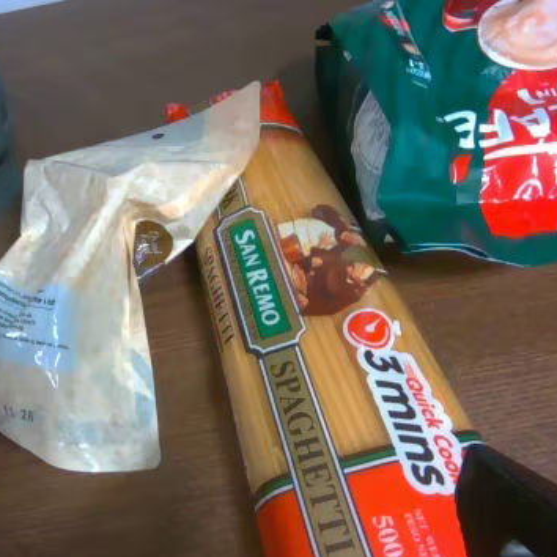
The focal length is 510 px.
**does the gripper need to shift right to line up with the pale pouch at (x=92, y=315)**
nope

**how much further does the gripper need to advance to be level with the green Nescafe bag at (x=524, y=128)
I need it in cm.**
Close to 17.2 centimetres.

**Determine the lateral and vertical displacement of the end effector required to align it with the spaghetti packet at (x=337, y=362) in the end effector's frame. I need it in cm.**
Go 5.1 centimetres right and 3.9 centimetres down.

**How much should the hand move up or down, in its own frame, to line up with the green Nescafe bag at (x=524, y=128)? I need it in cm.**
Move 3.8 centimetres up.

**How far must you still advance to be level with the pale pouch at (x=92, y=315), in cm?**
About 11.6 centimetres, forward only.

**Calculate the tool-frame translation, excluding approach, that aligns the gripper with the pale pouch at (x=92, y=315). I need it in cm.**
The gripper should go 4.8 centimetres left and 3.0 centimetres down.

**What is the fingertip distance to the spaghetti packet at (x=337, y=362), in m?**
approx 0.114 metres

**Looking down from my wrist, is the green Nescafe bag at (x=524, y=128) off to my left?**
nope

